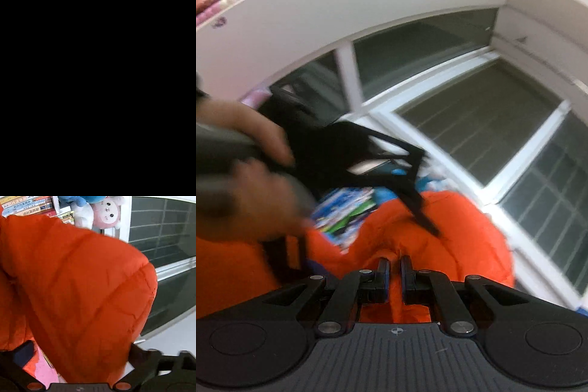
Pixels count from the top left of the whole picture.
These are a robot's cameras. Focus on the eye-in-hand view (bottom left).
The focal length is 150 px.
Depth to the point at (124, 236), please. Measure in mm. Maybe 789mm.
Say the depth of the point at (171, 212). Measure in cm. Approximately 94.9cm.
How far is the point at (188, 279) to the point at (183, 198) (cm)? It comes to 93.0cm.
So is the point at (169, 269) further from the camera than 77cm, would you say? yep
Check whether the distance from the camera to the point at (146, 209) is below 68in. yep
